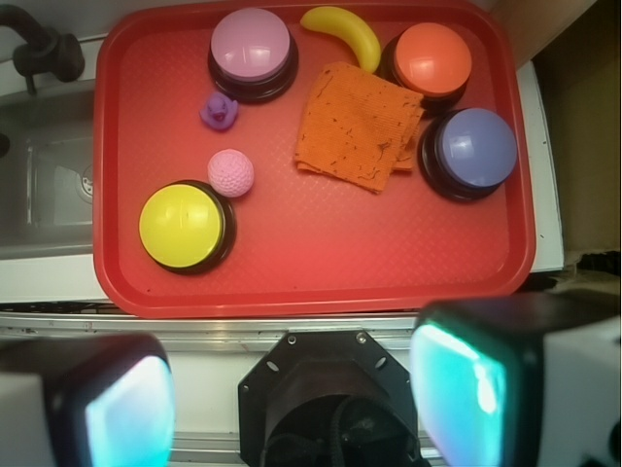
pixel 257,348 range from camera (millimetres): 288
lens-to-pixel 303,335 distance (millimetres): 278
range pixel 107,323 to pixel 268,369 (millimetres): 160
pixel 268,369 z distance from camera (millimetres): 260
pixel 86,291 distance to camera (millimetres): 297
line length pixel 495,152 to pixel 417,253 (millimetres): 117
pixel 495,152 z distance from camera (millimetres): 286
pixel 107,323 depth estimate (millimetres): 293
